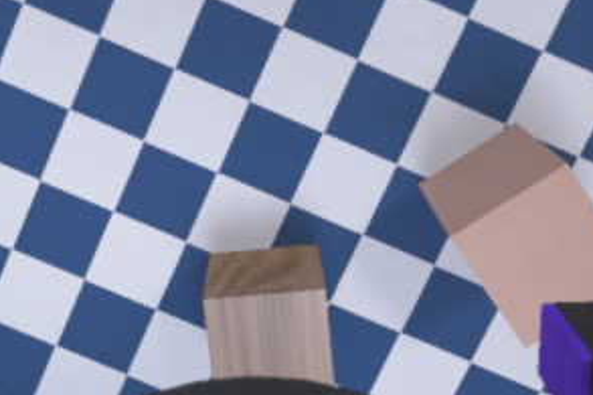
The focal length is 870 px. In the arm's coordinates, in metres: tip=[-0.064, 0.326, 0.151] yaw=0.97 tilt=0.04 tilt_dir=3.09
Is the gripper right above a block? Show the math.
Block: pixel (268, 314)
Spot straight below the gripper: (254, 140)
Offset right in the picture ≈ 0.004 m
Offset up in the picture ≈ -0.048 m
Picture right, in the arm's axes = (cos(yaw), sin(yaw)) = (cos(0.97), sin(0.97)) = (0.565, 0.825)
Picture up, in the arm's axes = (-sin(yaw), cos(yaw)) = (-0.825, 0.565)
Move = offset right * picture right + offset up * picture up = 0.004 * (0.565, 0.825) + (-0.048) * (-0.825, 0.565) = (0.042, -0.024) m
Goal = tip + move = (-0.064, 0.326) + (0.042, -0.024) = (-0.022, 0.302) m
Distance to move = sqrt(0.042^2 + (-0.024)^2) = 0.048 m
Lined up (within 0.02 m)? 0.048 >= 0.02, so no
